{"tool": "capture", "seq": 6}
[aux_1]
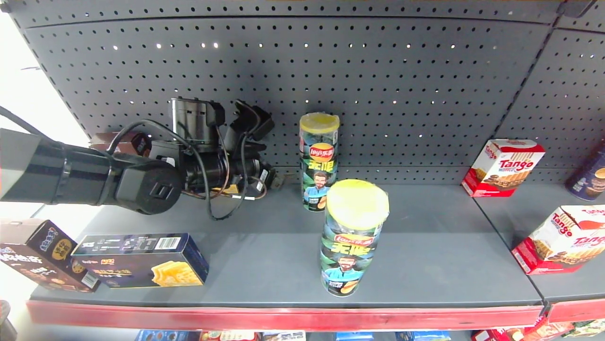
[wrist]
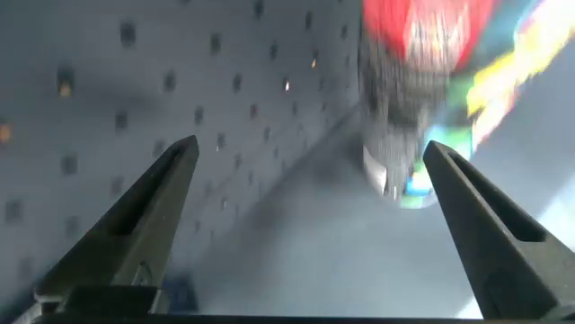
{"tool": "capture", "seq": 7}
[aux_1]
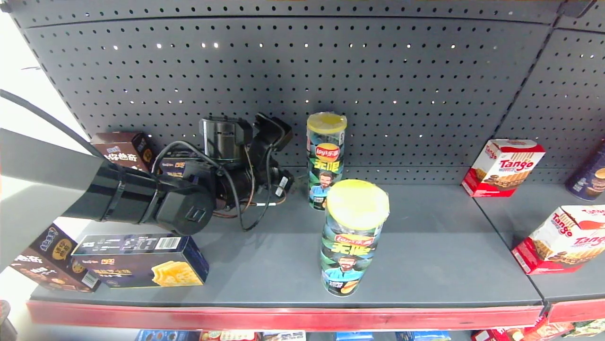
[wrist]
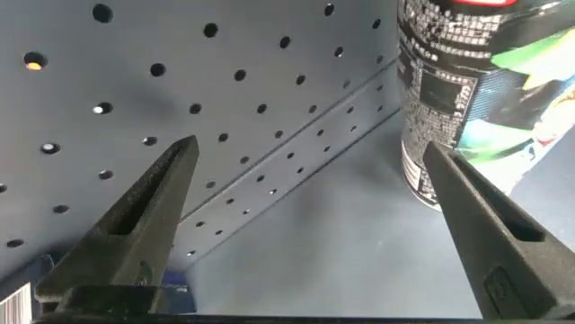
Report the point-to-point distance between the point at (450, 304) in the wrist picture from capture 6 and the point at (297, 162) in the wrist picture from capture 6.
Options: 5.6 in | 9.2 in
5.6 in
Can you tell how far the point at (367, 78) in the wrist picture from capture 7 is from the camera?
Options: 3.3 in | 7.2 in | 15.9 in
7.2 in
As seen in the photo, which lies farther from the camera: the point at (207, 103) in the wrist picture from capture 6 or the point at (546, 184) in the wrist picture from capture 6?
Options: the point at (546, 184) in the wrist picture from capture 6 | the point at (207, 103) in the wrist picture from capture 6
the point at (546, 184) in the wrist picture from capture 6
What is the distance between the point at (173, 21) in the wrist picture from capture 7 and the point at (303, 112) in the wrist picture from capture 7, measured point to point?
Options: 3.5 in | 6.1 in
3.5 in
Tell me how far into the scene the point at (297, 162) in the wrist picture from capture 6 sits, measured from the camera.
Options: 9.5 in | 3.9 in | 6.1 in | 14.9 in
9.5 in
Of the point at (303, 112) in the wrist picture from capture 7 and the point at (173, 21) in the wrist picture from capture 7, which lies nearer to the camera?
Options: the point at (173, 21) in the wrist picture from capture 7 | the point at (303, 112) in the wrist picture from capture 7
the point at (173, 21) in the wrist picture from capture 7
